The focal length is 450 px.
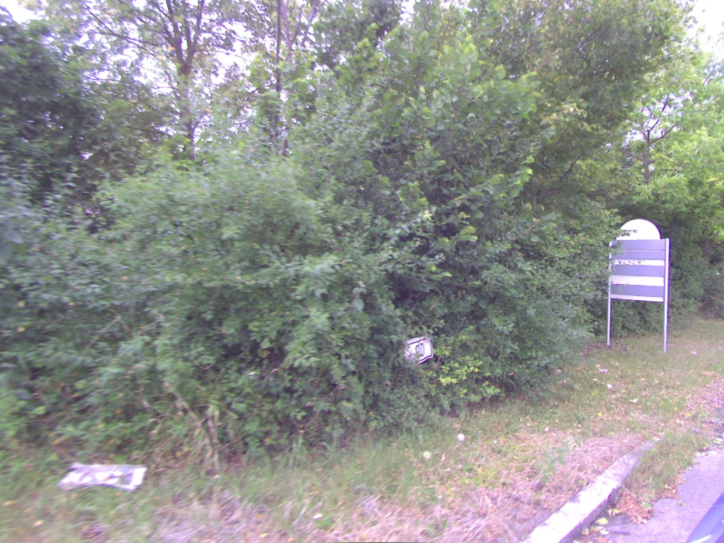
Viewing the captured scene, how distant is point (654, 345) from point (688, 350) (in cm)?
66

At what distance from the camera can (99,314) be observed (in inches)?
142

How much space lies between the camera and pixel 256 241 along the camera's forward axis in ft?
10.7

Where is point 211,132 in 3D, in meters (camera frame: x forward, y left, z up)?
(3.07, 1.01, 0.90)

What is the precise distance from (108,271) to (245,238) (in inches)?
41.3

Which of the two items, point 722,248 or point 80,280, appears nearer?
point 80,280

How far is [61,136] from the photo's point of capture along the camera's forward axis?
5.40 metres

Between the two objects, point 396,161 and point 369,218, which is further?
point 396,161

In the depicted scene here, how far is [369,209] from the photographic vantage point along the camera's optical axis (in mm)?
3914

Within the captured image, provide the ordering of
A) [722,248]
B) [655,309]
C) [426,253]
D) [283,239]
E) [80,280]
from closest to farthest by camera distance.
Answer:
[283,239], [80,280], [426,253], [655,309], [722,248]

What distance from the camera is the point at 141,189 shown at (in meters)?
2.97

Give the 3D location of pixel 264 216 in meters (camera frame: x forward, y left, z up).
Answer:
(3.12, 0.67, 0.37)

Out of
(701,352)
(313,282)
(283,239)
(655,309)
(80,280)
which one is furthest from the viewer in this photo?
(655,309)

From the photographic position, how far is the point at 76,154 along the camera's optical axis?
5.58 m

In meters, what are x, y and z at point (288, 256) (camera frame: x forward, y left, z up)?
(3.37, 0.54, 0.11)

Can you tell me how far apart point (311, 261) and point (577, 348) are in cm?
755

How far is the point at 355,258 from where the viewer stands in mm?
3460

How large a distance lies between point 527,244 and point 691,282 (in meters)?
10.6

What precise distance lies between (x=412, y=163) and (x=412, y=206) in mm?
438

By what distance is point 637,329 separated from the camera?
10864 mm

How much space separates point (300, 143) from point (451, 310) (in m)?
2.25

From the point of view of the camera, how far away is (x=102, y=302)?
3.73 meters

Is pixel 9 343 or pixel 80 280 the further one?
pixel 80 280
